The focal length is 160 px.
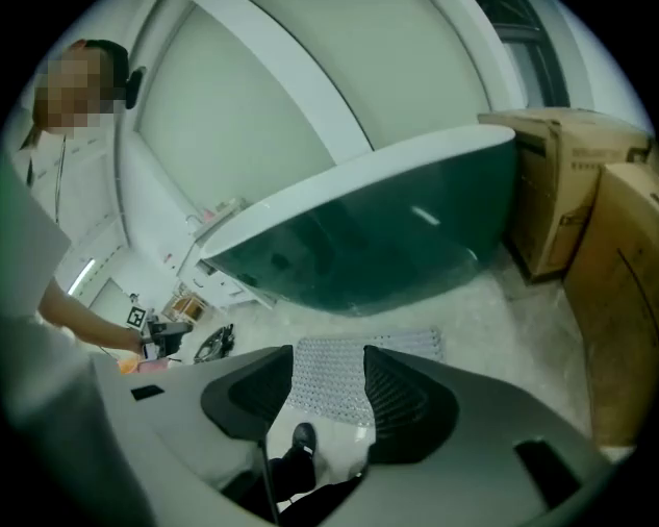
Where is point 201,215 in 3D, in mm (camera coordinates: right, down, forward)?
(-1501, -574, 1502)

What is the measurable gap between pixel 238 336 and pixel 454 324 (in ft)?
4.93

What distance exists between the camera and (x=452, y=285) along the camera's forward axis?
51.3 cm

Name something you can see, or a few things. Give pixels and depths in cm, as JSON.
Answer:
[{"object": "mat", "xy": [407, 344], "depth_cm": 49.5}]

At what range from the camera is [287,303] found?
3.707 feet

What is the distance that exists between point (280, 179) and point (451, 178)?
3.817ft

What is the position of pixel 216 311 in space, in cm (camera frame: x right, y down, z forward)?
(-169.2, 71.9, 198.6)

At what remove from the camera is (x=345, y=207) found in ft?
0.95

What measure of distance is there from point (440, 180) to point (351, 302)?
0.46m

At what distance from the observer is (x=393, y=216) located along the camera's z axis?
0.965 feet

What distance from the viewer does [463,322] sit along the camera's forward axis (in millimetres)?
433

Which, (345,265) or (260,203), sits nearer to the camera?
(345,265)

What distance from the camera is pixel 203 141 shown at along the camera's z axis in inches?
35.99

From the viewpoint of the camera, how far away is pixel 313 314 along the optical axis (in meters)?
0.89

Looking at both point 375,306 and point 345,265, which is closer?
point 345,265

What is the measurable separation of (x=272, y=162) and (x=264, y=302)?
3.500 feet

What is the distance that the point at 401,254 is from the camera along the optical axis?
0.37m

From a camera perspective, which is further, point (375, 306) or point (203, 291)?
point (203, 291)
